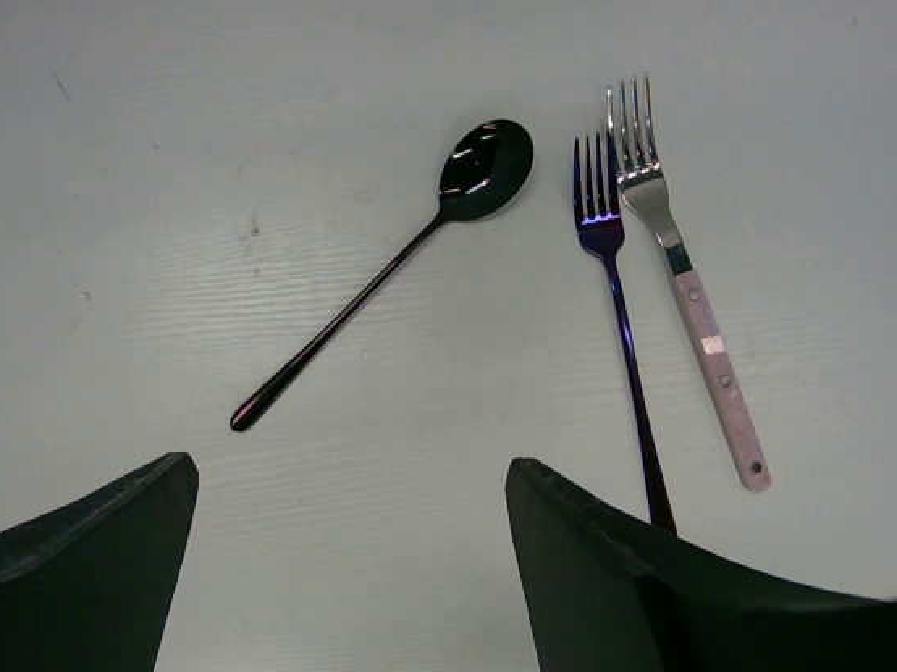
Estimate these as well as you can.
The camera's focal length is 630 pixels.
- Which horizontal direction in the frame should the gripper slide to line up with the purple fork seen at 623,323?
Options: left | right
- right
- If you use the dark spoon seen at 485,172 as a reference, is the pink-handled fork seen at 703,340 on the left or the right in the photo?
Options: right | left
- right
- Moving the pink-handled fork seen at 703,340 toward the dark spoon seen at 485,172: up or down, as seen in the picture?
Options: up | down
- up
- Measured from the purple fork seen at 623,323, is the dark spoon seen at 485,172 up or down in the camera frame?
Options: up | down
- up
